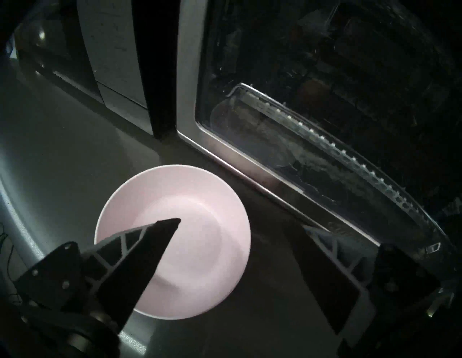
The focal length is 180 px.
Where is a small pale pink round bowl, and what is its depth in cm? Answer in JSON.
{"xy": [202, 262], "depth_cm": 16.1}
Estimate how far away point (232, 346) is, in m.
0.134
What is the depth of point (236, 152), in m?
0.143
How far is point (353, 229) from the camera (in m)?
0.129
